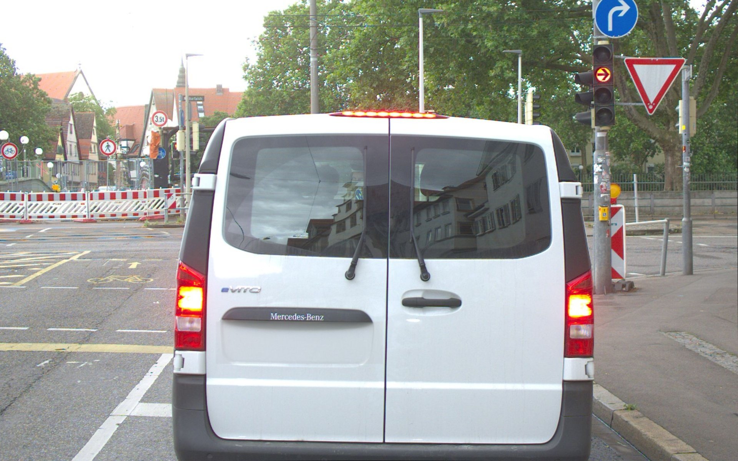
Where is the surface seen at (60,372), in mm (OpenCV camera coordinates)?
(-2510, 1200, 10809)

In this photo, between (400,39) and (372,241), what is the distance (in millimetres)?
43491

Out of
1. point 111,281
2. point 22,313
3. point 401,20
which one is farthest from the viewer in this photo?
point 401,20

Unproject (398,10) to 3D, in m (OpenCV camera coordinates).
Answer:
(1.09, -7.35, 45.14)

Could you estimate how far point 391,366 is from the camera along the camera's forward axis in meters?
5.46

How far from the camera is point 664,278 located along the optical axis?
20.9 m

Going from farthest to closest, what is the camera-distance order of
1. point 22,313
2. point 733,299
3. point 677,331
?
point 733,299 > point 22,313 > point 677,331

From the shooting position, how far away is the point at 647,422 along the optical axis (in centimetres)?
836

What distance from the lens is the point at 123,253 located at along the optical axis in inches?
1035

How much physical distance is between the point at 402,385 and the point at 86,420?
3.87m

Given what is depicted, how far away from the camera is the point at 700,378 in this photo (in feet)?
33.5

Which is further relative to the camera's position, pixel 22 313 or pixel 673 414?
pixel 22 313

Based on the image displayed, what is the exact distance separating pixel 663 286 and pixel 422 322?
568 inches

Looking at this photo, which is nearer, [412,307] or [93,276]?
[412,307]

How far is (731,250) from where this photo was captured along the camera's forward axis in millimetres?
26783

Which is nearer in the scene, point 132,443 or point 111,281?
point 132,443

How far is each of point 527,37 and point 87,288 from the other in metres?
26.1

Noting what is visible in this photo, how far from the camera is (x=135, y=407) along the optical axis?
910 cm

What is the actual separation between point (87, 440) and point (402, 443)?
324 cm

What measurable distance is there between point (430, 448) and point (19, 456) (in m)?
3.14

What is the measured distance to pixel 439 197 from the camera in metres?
5.42

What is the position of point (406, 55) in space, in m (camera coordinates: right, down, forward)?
(1.50, -6.30, 49.08)

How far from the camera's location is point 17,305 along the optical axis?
15.7 m
